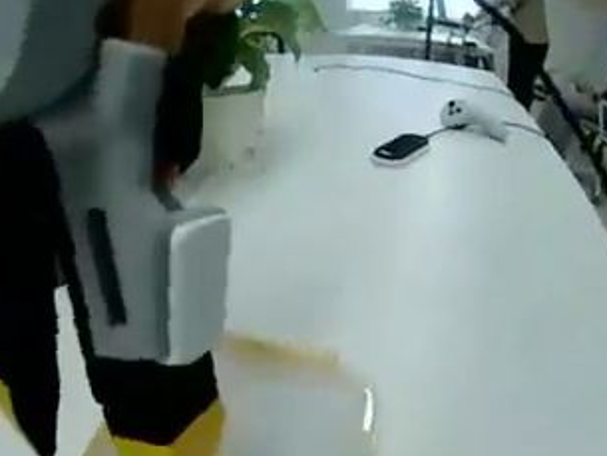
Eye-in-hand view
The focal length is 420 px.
Question: is the spot at (442, 112) behind the spot at (434, 200) depth-wise
Answer: Yes.

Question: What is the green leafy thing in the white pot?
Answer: A potted plant

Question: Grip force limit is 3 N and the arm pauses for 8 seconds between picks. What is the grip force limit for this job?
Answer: 3 N

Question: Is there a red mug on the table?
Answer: No

Question: Depth of the spot at (530, 339) from the viewer?
Answer: The depth is 27.3 centimetres.

Question: What is the distance between the camera and the spot at (522, 210)?
Answer: It's roughly 44.8 centimetres from the lens.

Question: The spot at (406, 148) is how far from the camera?
Answer: The depth is 57.4 centimetres.

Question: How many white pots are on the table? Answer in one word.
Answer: One

